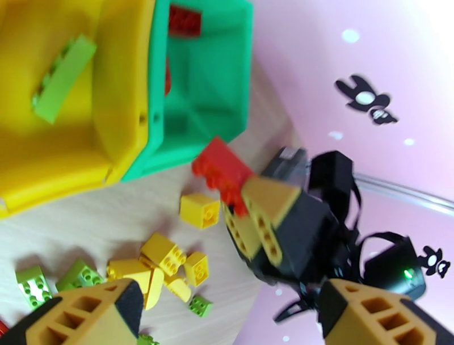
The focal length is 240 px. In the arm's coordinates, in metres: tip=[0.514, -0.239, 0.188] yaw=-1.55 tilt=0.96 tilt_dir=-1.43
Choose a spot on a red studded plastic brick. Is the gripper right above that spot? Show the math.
Red studded plastic brick: at (226, 174)
Spot straight below the gripper: (74, 189)
Offset right in the picture: about 0.078 m
Offset up in the picture: about 0.014 m
Picture right, in the arm's axes = (cos(yaw), sin(yaw)) = (cos(-1.55), sin(-1.55)) = (0.021, -1.000)
Picture up, in the arm's axes = (-sin(yaw), cos(yaw)) = (1.000, 0.021)
Move = offset right * picture right + offset up * picture up = 0.078 * (0.021, -1.000) + 0.014 * (1.000, 0.021) = (0.016, -0.078) m
Target = tip + move = (0.514, -0.239) + (0.016, -0.078) = (0.530, -0.317) m
Distance to move = sqrt(0.016^2 + (-0.078)^2) = 0.080 m
Lined up (within 0.02 m)? 0.080 >= 0.02, so no
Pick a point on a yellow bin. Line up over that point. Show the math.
Yellow bin: at (82, 152)
Spot straight below the gripper: (74, 189)
Offset right in the picture: about 0.011 m
Offset up in the picture: about 0.033 m
Picture right, in the arm's axes = (cos(yaw), sin(yaw)) = (cos(-1.55), sin(-1.55)) = (0.021, -1.000)
Picture up, in the arm's axes = (-sin(yaw), cos(yaw)) = (1.000, 0.021)
Move = offset right * picture right + offset up * picture up = 0.011 * (0.021, -1.000) + 0.033 * (1.000, 0.021) = (0.033, -0.010) m
Target = tip + move = (0.514, -0.239) + (0.033, -0.010) = (0.547, -0.249) m
Distance to move = sqrt(0.033^2 + (-0.010)^2) = 0.034 m
Lined up before the move (within 0.02 m)? 0.034 >= 0.02, so no
